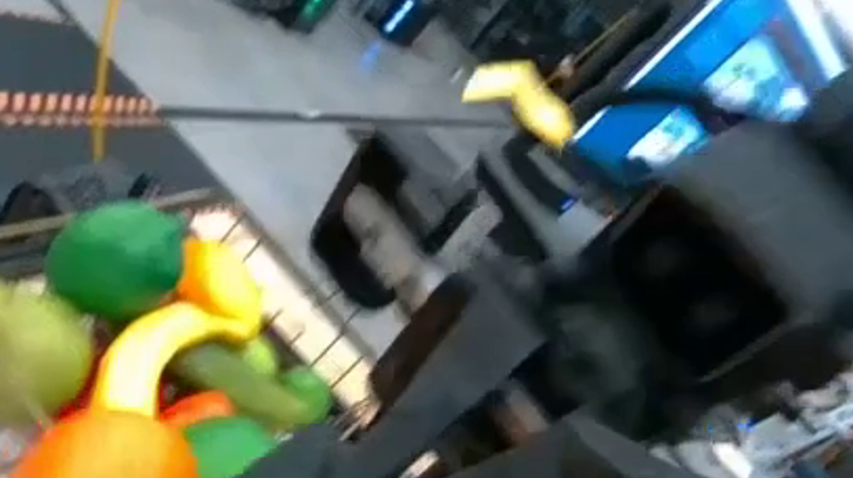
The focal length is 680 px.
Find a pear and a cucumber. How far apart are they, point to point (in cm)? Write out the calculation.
Pear: pixel (11, 342), depth ≈ 34.4 cm
Cucumber: pixel (212, 365), depth ≈ 45.1 cm
Gap across the image ≈ 7.8 cm
Depth gap = 45.1 - 34.4 = 10.7 cm
Total distance = √(gap across the image² + depth gap²) = √(7.8² + 10.7²) = 13.2 cm
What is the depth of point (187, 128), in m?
2.77
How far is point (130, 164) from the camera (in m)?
2.34
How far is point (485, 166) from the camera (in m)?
1.32
